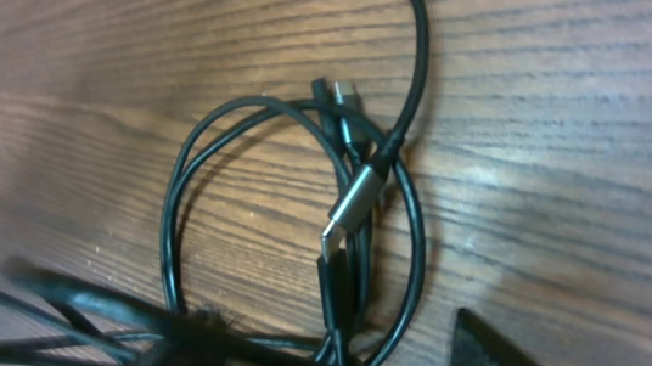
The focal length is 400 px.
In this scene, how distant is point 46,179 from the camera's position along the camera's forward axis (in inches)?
10.30

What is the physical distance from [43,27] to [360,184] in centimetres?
27.4

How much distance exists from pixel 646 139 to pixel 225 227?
0.555ft

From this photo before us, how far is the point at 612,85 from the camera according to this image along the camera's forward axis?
0.124 m

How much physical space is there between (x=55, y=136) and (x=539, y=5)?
0.928ft

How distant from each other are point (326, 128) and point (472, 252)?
75 mm

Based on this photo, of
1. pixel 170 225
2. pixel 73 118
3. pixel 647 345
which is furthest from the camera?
pixel 73 118

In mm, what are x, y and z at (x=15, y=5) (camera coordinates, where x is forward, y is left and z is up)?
(298, 229, 131)

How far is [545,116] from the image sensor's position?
132 mm

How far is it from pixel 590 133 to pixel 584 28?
3.6cm

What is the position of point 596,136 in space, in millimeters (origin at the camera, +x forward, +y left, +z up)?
(125, -89, 15)

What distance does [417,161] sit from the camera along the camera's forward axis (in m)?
0.151

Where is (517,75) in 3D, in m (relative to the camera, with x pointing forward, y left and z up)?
(0.137, -0.068, 0.038)

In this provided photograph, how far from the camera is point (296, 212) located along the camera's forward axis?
0.572ft

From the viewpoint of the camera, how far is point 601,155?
124mm

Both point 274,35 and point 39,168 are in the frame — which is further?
point 39,168

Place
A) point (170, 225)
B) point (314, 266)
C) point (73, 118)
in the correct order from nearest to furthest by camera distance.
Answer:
point (314, 266)
point (170, 225)
point (73, 118)

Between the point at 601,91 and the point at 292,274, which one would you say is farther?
the point at 292,274

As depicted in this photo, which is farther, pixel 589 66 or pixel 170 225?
pixel 170 225

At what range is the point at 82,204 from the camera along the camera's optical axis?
0.798ft

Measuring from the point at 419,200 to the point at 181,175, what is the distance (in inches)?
4.77

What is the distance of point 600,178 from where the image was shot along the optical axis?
12.3 centimetres

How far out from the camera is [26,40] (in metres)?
0.287
